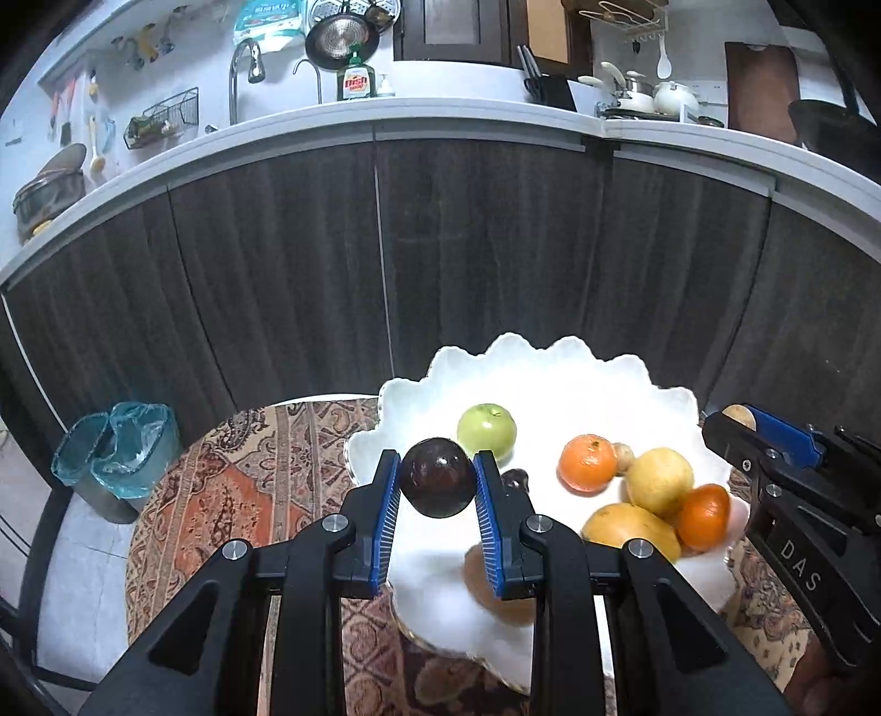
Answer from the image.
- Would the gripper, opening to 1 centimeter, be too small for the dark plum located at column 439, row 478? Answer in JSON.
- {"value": true}
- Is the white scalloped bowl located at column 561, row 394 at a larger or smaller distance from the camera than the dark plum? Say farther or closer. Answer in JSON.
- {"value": "farther"}
